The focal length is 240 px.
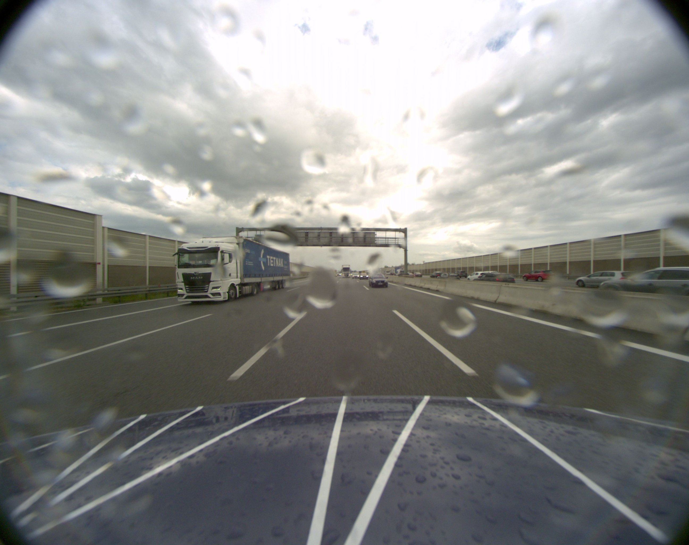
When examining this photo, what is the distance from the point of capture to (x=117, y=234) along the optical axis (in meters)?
20.6

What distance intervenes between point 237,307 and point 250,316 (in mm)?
2970

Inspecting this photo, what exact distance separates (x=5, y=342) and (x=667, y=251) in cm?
4815

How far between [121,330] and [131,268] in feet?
61.1

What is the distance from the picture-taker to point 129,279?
21.6 metres

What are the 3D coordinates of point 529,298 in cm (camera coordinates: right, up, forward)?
(697, -90, 918)

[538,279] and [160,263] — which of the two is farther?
[538,279]

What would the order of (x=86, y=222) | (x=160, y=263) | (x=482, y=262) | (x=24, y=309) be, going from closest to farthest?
1. (x=24, y=309)
2. (x=86, y=222)
3. (x=160, y=263)
4. (x=482, y=262)

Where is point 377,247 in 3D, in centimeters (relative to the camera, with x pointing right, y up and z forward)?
(485, 434, 3770)

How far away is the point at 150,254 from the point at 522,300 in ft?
99.1

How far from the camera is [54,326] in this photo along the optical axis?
8765 millimetres

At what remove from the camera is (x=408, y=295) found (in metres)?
16.6

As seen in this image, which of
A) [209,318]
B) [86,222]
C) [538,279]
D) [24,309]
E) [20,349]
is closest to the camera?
[20,349]

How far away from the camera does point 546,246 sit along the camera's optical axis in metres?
43.5

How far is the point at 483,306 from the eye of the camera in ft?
36.2

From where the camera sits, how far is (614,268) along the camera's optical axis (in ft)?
103

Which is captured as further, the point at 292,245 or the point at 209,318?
the point at 292,245

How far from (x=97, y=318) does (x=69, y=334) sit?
3435mm

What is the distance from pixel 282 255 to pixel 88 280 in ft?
47.1

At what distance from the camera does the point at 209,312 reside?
10980mm

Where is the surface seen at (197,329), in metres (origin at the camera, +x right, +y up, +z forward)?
(-4.67, -1.70, 7.59)

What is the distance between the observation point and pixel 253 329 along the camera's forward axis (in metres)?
7.36

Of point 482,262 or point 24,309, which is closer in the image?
point 24,309
